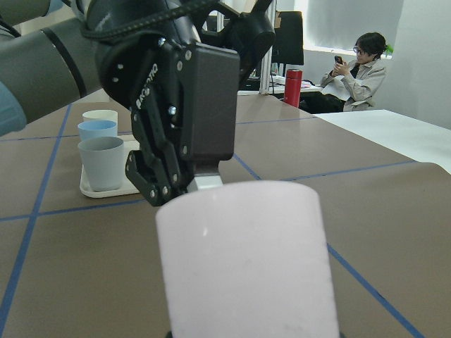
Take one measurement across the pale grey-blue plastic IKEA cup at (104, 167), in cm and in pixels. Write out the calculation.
Real size ≈ 9.8 cm
Edge pixels: (100, 137), (107, 190)
Size in the image = √((107 - 100)² + (190 - 137)²) = 53 px
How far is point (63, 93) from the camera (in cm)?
30.1
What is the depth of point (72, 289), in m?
0.37
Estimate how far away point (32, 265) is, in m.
0.41
